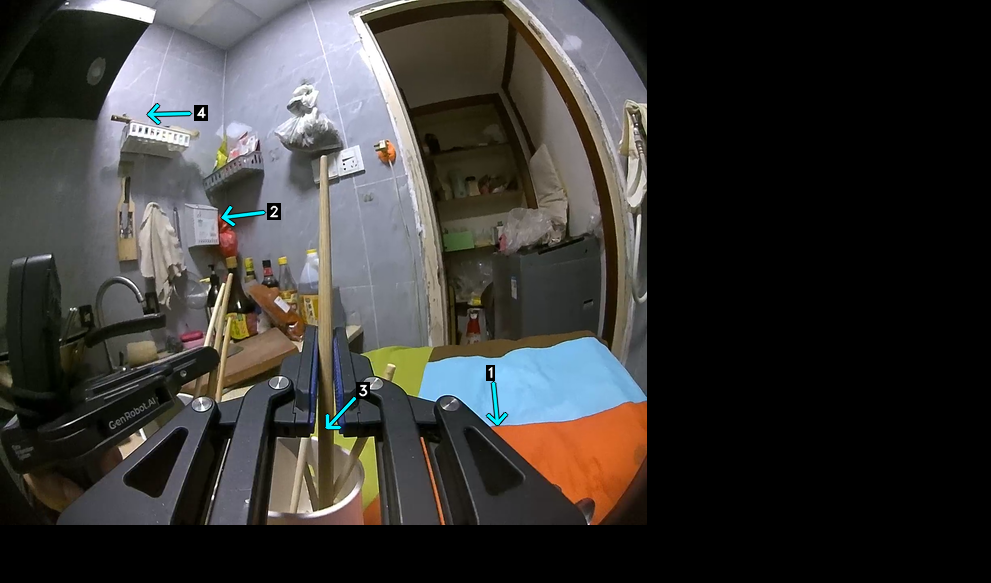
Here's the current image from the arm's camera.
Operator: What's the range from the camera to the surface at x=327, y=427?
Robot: Approximately 0.089 m.
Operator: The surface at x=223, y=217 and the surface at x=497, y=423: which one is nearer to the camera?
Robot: Should be the surface at x=497, y=423.
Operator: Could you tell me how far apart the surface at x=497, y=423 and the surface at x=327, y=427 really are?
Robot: Around 0.248 m.
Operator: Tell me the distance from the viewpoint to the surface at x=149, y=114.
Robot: Roughly 0.659 m.
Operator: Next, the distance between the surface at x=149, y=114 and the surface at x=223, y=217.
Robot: Around 0.566 m.
